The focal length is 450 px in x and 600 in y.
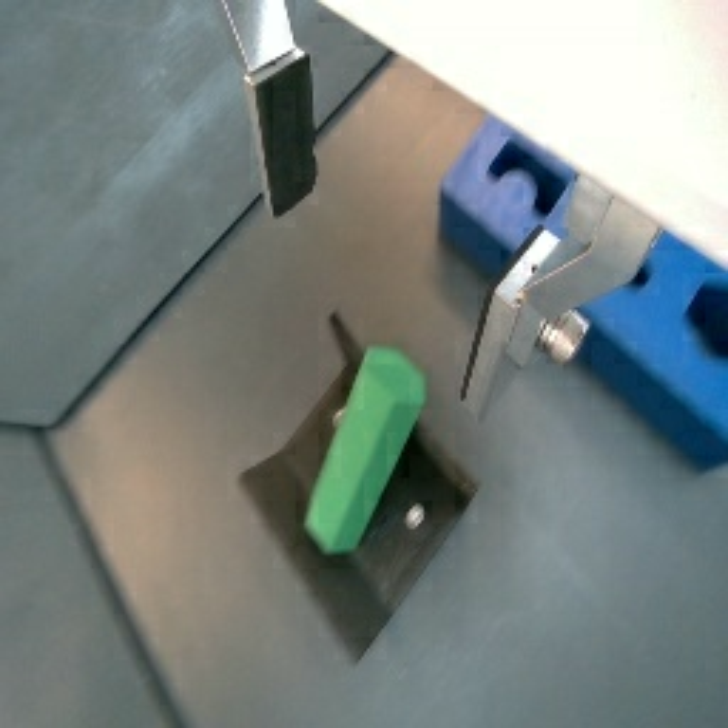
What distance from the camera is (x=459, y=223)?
33.6 cm

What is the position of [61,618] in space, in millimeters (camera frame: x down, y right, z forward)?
(134, -206, 307)

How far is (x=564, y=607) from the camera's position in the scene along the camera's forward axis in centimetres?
28.8

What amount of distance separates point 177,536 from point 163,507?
22 mm

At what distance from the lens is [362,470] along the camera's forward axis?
25.8 cm

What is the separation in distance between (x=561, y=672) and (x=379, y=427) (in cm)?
17.2

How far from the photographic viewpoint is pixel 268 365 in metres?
0.36

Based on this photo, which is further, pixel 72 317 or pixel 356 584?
pixel 72 317

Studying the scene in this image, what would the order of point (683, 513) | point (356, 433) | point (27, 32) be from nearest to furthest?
point (356, 433)
point (683, 513)
point (27, 32)

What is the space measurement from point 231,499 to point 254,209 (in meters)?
0.20

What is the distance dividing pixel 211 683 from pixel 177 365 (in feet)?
0.62

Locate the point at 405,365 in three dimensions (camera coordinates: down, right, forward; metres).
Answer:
(0.001, 0.029, 0.265)

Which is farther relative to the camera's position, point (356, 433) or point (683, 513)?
point (683, 513)

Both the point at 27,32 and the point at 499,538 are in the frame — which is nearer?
the point at 499,538

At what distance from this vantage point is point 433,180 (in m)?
0.38

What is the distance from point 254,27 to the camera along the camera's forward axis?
13.4 centimetres

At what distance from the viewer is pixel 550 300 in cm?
9.9

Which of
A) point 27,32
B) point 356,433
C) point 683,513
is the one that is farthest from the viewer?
point 27,32

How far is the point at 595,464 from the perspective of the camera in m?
0.31

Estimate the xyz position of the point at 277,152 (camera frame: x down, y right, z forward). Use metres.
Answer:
(-0.055, -0.027, 0.152)

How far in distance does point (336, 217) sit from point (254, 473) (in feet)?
0.59

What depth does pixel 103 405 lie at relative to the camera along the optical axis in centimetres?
37.8

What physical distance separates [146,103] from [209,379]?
0.576ft
